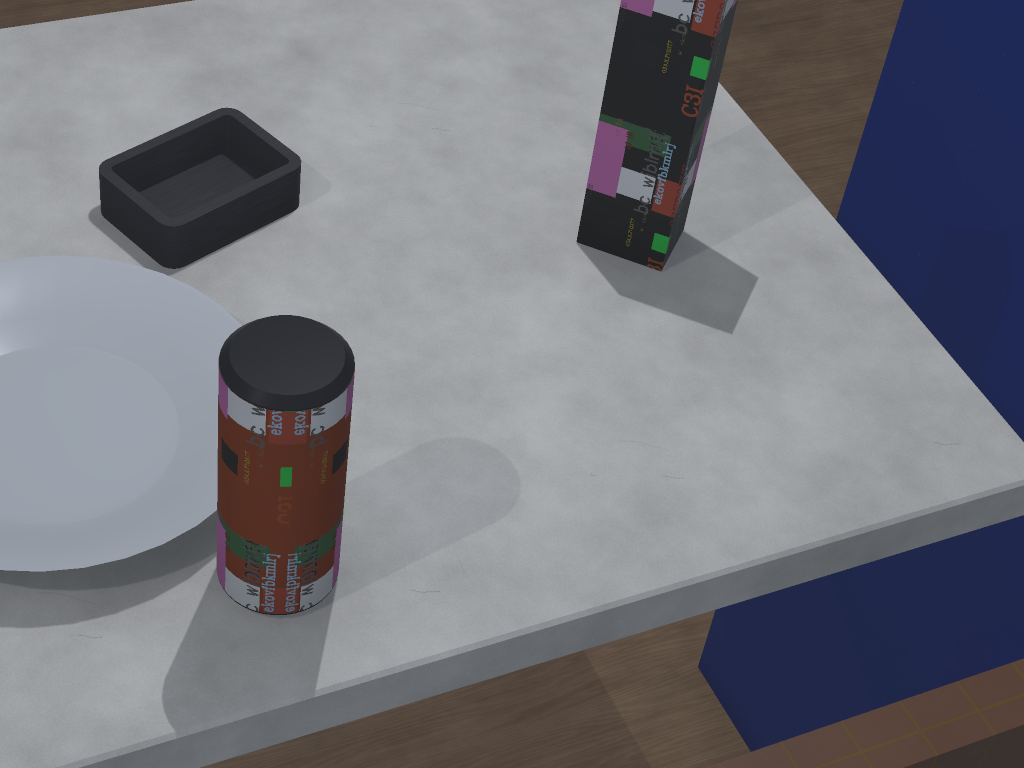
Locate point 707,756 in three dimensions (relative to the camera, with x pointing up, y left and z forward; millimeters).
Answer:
(-383, -201, 1914)

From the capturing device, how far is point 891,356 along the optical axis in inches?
38.10

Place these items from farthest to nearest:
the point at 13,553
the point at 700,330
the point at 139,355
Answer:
the point at 700,330
the point at 139,355
the point at 13,553

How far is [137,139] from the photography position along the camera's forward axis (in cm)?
102.2

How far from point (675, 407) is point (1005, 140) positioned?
1.745ft

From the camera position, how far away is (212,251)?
0.963 m

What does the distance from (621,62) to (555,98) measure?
179mm

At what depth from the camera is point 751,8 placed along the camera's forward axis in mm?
2935

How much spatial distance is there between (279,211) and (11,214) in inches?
5.44

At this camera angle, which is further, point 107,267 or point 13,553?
point 107,267

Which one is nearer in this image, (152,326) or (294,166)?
(152,326)

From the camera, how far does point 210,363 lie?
2.906ft

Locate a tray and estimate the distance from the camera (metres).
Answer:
[199,187], 0.995 metres

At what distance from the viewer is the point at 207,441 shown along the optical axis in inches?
33.70

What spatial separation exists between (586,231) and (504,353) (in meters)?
0.099

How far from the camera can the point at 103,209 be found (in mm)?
969

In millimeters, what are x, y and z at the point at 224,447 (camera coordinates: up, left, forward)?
(-25, 115, 742)

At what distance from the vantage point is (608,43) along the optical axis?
114.3 centimetres
